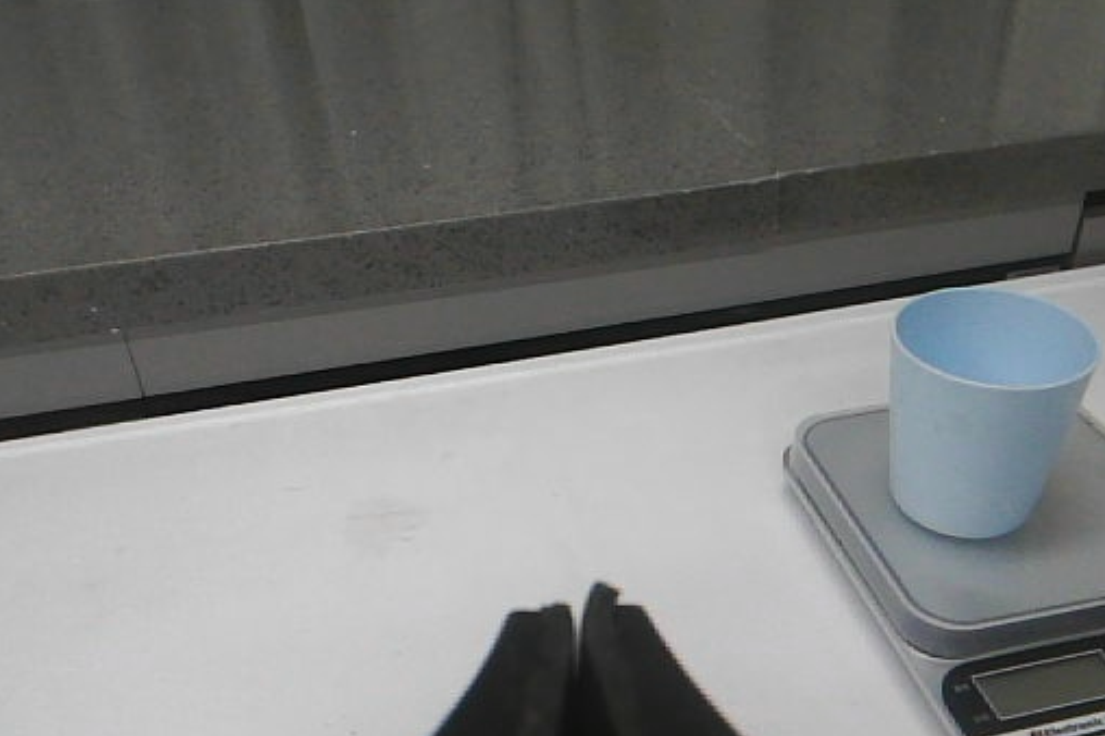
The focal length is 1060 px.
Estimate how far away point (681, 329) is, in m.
0.674
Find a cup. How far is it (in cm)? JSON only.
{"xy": [986, 408], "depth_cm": 40.1}
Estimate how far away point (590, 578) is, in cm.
48.8
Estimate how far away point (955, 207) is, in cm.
65.6
